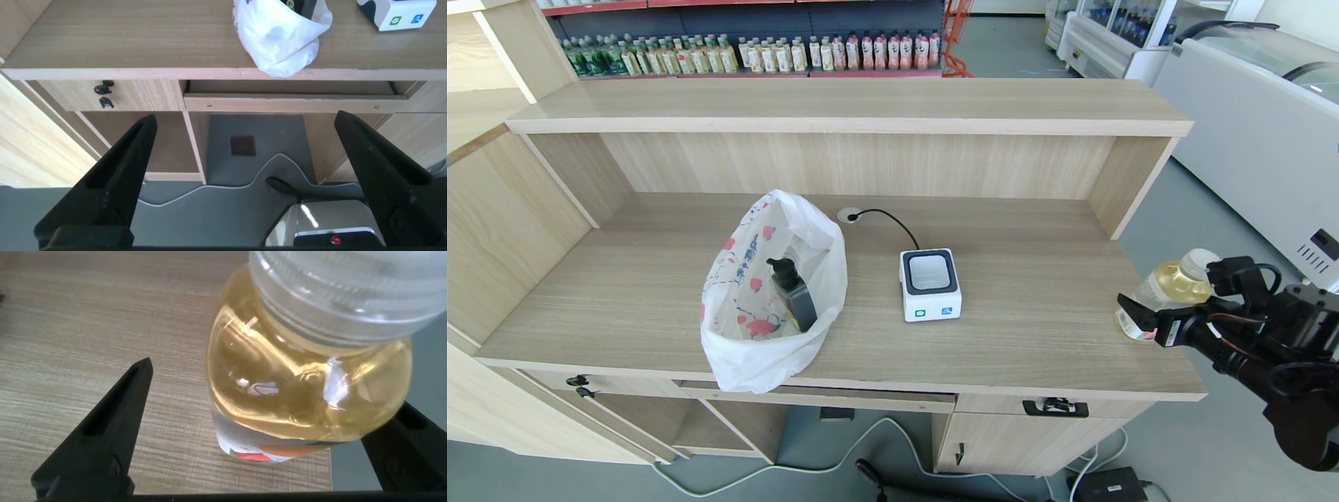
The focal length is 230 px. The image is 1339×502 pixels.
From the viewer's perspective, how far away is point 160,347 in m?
0.240

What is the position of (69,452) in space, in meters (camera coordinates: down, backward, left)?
(0.023, -0.065, 0.044)

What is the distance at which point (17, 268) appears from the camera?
12.31 inches

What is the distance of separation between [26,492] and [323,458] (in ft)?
0.775

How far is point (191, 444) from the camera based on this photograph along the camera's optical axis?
0.191 meters

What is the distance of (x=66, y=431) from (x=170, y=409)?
9.1 centimetres

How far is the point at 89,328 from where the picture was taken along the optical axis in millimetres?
256

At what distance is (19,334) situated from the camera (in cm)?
25.2

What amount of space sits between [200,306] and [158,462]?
17.7 cm

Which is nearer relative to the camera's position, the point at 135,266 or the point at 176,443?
the point at 176,443

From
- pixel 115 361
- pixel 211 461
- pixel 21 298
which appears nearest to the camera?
pixel 211 461

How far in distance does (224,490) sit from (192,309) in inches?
7.64

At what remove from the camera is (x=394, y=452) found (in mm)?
76

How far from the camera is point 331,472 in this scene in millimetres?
179

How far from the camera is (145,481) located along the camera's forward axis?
0.584 feet

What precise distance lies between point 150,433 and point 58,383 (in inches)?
4.30

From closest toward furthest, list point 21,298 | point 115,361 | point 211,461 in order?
point 211,461 → point 115,361 → point 21,298

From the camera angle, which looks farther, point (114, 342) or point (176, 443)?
point (114, 342)

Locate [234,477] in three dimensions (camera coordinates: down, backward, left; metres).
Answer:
(0.082, -0.178, -0.011)

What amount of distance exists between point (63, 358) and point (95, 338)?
37mm

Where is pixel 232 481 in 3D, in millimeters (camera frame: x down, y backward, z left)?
(83, -177, -9)

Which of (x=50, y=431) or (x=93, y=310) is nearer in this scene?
(x=50, y=431)

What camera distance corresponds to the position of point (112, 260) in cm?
32.3
